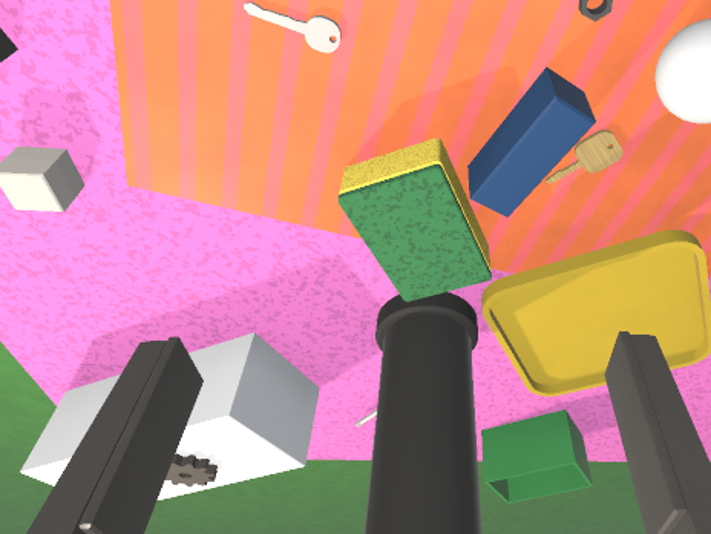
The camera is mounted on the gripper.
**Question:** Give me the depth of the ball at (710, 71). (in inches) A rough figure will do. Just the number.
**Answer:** 9

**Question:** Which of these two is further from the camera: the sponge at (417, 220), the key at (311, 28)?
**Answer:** sponge

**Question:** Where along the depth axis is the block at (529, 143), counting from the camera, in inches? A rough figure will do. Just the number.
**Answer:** 11

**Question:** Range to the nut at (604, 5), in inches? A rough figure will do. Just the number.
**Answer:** 10

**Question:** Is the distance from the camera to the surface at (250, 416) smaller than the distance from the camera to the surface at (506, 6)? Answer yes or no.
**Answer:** no

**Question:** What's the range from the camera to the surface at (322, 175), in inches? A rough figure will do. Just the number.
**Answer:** 14

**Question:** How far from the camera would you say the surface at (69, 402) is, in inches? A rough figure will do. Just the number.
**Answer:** 23

